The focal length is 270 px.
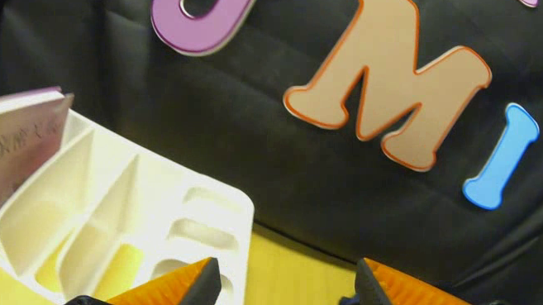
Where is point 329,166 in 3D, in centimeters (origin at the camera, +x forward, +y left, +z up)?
(47.2, -10.5, -2.9)

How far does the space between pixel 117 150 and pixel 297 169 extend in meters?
0.31

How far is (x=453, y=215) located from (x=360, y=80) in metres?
0.45

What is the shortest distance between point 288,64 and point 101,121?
1.592 ft

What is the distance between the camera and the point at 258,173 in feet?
1.63

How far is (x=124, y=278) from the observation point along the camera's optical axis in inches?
13.01

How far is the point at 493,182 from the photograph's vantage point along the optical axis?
1.539ft

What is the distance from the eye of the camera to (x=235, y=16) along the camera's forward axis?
0.35 meters

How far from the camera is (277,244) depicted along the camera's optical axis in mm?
559

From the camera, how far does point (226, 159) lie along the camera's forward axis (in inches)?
19.62

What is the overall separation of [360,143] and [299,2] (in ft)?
0.96

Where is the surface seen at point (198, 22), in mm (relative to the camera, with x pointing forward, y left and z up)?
(386, 128, 247)

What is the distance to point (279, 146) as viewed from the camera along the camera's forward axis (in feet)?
1.52

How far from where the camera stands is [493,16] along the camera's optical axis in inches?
12.55

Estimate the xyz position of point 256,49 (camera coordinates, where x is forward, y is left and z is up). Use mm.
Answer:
(402, 27, 191)

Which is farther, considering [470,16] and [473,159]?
[473,159]

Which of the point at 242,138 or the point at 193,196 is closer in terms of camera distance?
the point at 193,196

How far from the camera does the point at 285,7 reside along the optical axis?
36.4 centimetres

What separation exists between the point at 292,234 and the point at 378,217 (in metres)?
0.20

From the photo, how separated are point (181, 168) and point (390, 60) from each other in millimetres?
368

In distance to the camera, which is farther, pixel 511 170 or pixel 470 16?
pixel 511 170
